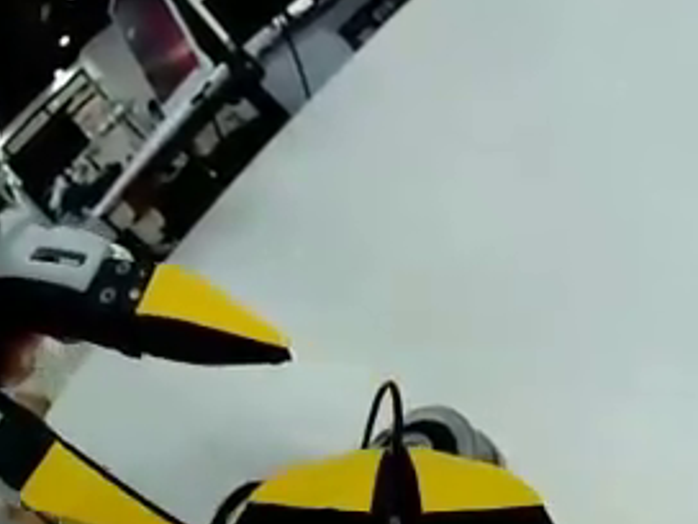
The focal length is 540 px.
Q: The point at x=658, y=32 and the point at x=393, y=55: which is further from the camera?
A: the point at x=393, y=55
Q: which one is more distant the point at x=658, y=44 or the point at x=221, y=160
A: the point at x=221, y=160
Q: distance from camera to the point at x=671, y=314 in inches?
A: roughly 5.5 in
Q: What's the depth to the point at x=617, y=394 in inches?
A: roughly 5.4 in
